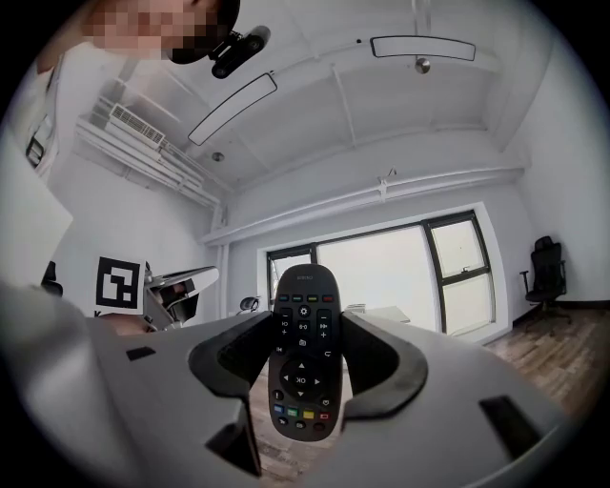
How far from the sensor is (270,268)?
2.542 meters

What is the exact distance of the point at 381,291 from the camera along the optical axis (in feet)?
5.895

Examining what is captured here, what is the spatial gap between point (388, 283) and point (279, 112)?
280.4 cm

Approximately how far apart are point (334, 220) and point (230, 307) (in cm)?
236.1

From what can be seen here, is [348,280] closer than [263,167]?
Yes

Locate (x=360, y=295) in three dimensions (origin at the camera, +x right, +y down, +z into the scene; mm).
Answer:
(761, 746, 1893)

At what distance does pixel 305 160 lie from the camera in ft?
7.492

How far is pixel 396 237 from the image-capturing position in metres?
1.879

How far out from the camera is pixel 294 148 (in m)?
2.147

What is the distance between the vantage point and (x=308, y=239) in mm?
2111

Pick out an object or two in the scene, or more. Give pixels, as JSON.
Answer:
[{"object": "remote control", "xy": [303, 286]}]

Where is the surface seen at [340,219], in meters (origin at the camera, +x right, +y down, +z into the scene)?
(0.465, -0.320, 1.925)

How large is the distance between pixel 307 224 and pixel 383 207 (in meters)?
1.085

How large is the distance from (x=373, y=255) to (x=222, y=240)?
249.9 cm

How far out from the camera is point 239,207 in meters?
2.683

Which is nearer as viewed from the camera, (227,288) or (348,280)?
(348,280)

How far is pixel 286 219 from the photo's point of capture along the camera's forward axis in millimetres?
1865
